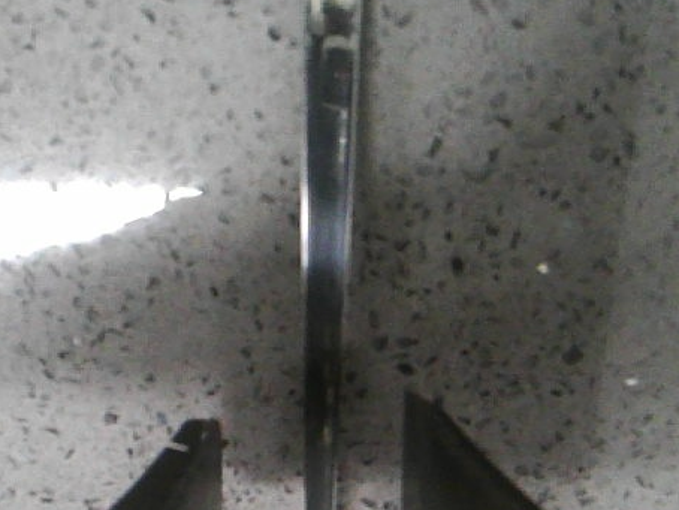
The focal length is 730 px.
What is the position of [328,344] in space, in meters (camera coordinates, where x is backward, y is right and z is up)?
(-0.129, -0.002, -0.016)

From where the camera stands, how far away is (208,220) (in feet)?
0.400

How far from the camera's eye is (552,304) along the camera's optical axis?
13.1cm

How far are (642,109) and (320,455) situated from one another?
0.264 ft

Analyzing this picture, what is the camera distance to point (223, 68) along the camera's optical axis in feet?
0.378

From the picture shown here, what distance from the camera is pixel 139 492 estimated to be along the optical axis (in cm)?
8.8

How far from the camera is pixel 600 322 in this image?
0.434 feet

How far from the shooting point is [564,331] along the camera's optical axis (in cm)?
13.2

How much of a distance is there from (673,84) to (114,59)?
0.289ft

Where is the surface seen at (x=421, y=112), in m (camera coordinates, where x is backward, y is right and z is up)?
(-0.119, 0.013, 0.023)

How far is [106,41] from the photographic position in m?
0.113

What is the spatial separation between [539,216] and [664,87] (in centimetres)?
2.7

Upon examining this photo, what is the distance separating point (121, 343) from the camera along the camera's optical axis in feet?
0.416

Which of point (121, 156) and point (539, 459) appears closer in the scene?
point (121, 156)

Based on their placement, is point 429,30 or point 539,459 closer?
point 429,30

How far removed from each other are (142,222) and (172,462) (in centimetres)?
4.3

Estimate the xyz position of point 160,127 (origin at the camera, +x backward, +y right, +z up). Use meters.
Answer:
(-0.117, -0.029, 0.020)

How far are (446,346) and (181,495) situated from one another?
0.195 feet

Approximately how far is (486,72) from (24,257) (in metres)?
0.081

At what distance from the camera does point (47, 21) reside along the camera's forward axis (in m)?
0.111
